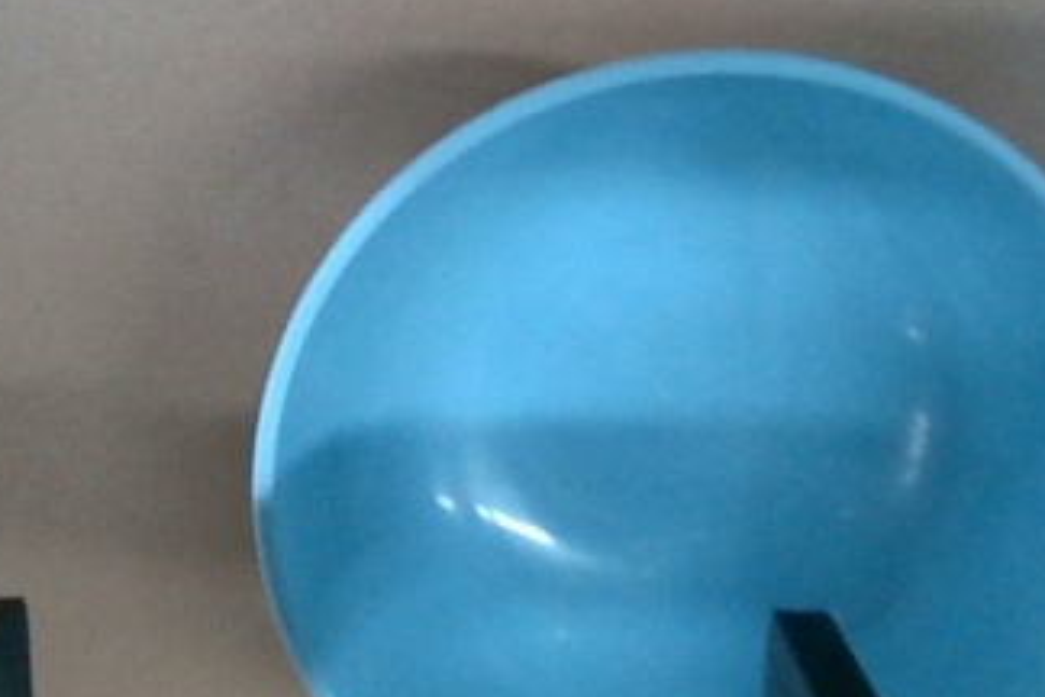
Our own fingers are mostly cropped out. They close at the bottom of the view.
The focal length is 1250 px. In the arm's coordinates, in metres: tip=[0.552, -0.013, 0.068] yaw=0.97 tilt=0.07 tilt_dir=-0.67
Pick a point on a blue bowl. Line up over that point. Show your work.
Blue bowl: pixel (714, 337)
Where the gripper would land: (424, 480)
Offset right in the picture: about 0.055 m
Offset up in the picture: about 0.024 m
Picture right, in the arm's axes = (cos(yaw), sin(yaw)) = (cos(0.97), sin(0.97)) = (0.565, 0.825)
Picture up, in the arm's axes = (-sin(yaw), cos(yaw)) = (-0.825, 0.565)
Move = offset right * picture right + offset up * picture up = 0.055 * (0.565, 0.825) + 0.024 * (-0.825, 0.565) = (0.011, 0.059) m
Target = tip + move = (0.552, -0.013) + (0.011, 0.059) = (0.563, 0.046) m
Length of the move = sqrt(0.011^2 + 0.059^2) = 0.060 m
Lined up to begin with (within 0.02 m)? 0.060 >= 0.02, so no
